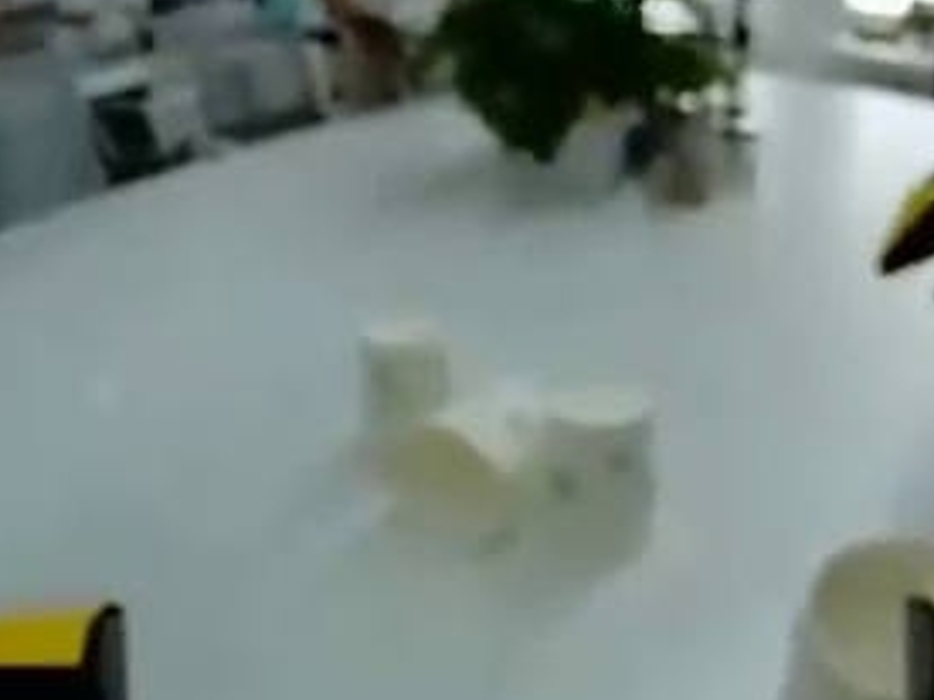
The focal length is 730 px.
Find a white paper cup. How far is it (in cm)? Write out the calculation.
Pixel: (405, 351)
Edge pixels: (365, 382), (450, 382)
Span in pixels = 450 − 365 = 85 px
Actual span ≈ 4.9 cm
Distance from the camera = focal length × actual span / span in pixels = 730 × 4.9 / 85 = 42.1 cm
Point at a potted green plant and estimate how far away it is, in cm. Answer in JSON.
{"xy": [541, 52], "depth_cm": 75.5}
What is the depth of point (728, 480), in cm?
40.9
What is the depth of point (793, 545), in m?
0.355
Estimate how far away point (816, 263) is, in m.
0.697
